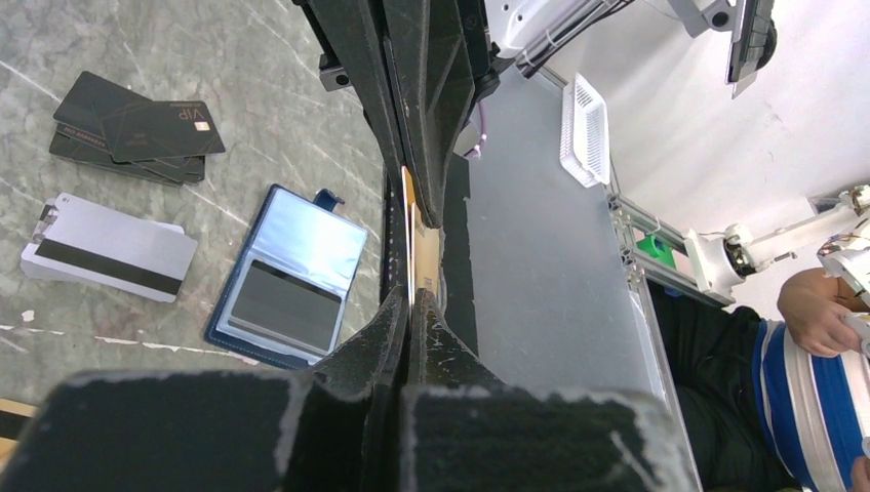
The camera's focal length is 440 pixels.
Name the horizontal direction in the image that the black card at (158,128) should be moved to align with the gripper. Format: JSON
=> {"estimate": "right"}
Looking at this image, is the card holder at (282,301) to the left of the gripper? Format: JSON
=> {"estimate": true}
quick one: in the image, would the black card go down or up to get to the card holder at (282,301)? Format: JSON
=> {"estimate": "down"}
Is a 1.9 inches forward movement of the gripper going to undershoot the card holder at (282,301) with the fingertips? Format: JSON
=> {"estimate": true}
